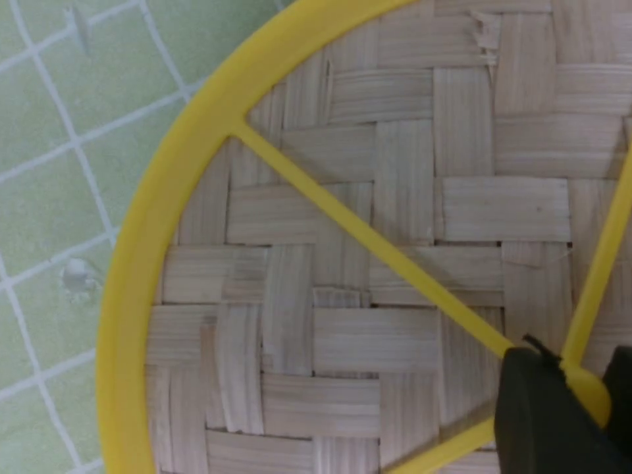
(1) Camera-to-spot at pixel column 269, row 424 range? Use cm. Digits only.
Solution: 14.0
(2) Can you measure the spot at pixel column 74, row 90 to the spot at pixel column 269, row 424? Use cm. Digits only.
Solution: 17.3
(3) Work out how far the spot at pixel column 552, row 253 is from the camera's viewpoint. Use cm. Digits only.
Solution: 12.9
